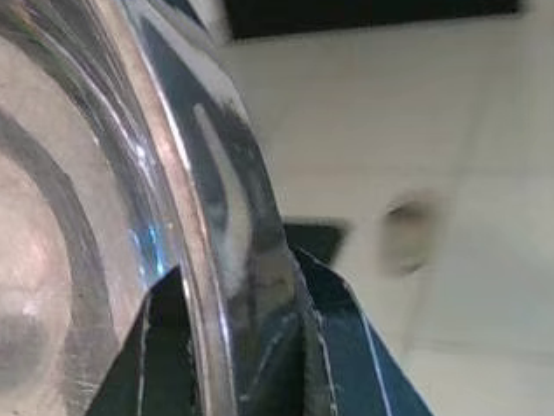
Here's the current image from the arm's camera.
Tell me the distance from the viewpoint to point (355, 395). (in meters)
Roughly 0.070 m from the viewpoint.
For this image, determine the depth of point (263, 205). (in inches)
Point (263, 205) sits about 3.0 in away.
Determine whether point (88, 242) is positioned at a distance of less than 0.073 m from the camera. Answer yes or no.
no
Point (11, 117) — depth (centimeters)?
Roughly 11.6 cm.
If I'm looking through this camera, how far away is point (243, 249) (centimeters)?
The camera is 7.1 cm from point (243, 249).
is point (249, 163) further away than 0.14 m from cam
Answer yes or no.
no
